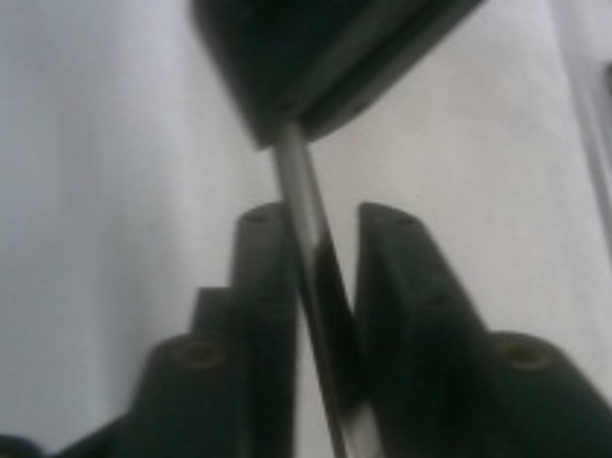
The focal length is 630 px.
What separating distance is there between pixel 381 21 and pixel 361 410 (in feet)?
0.16

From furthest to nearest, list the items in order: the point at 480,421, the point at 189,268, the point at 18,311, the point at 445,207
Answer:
the point at 445,207
the point at 189,268
the point at 18,311
the point at 480,421

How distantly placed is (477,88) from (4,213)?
5.94 inches

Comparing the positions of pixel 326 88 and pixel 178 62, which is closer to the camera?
pixel 326 88

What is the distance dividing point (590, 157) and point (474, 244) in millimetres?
73

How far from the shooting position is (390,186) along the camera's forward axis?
179 millimetres

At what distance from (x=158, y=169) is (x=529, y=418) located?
104 millimetres

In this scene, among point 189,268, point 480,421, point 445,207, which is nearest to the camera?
point 480,421

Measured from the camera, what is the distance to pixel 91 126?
0.451 ft

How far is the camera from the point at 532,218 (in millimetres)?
207

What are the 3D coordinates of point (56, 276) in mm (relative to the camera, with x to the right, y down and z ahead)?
(-51, 10, 126)

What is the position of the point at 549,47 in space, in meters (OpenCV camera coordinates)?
(0.090, -0.067, 0.236)

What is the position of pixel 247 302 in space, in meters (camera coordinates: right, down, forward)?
(-0.007, 0.009, 0.076)

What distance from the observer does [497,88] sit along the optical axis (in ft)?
0.70

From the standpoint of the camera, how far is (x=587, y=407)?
6.2cm

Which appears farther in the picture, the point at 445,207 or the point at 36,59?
the point at 445,207

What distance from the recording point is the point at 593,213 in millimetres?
224

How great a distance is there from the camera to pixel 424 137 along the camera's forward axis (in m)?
0.19

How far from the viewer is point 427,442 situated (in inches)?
3.08

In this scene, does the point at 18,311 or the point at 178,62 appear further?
the point at 178,62

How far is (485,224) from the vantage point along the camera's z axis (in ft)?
0.64

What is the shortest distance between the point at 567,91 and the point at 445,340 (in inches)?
7.50

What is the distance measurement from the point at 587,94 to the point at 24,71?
199mm
